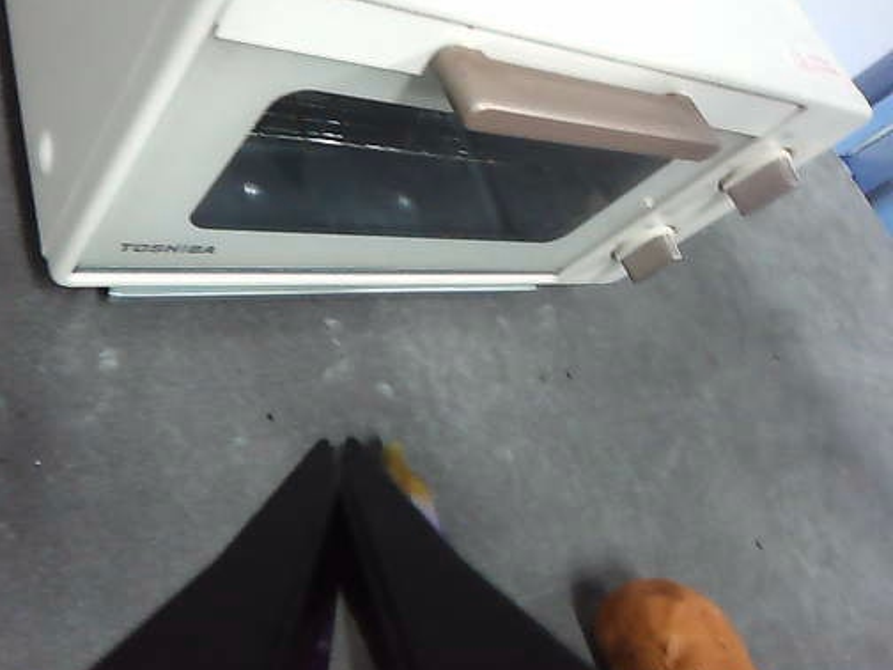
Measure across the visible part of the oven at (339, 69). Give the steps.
Physical size: about 38.9 cm
Edge pixels: (15, 69), (842, 69)
Apparent size = 842 - 15 = 827 px
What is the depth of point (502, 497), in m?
0.427
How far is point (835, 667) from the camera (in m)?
0.492
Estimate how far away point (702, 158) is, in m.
0.320
